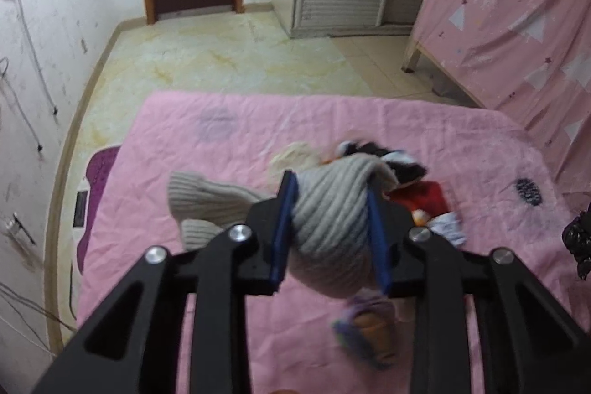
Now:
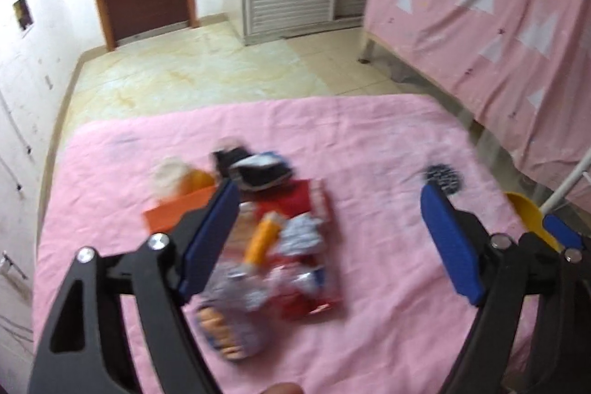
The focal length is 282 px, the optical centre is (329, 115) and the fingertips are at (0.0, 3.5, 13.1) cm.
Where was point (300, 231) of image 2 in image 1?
[449, 230]
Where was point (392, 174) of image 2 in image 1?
[493, 183]
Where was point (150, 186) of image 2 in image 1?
[258, 175]
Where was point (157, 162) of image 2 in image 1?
[263, 146]
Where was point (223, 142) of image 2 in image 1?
[352, 135]
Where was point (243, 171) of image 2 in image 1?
[392, 167]
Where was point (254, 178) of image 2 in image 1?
[402, 176]
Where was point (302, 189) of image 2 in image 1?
[434, 190]
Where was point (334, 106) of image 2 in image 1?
[439, 113]
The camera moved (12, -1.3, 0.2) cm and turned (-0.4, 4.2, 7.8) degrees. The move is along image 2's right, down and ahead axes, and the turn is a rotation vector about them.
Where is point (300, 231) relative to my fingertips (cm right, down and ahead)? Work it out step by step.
In image 1: (449, 230)
Lens distortion: too large to triangulate
Depth: about 21.0 cm
Right of the camera: about -2.3 cm
Down from the camera: about 9.2 cm
Offset = (right, down, depth) - fingertips = (-2.3, 9.2, 21.0) - (0.0, 3.5, 13.1) = (-2.3, 5.7, 7.9) cm
If I closed now, would that point be between the fingertips? no
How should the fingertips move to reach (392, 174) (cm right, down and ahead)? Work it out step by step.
In image 1: (493, 183)
Lens distortion: too large to triangulate
Depth: about 31.8 cm
Right of the camera: about 7.4 cm
Down from the camera: about 6.8 cm
Offset = (right, down, depth) - fingertips = (7.4, 6.8, 31.8) - (0.0, 3.5, 13.1) = (7.4, 3.3, 18.7) cm
If I closed now, would that point be between the fingertips? no
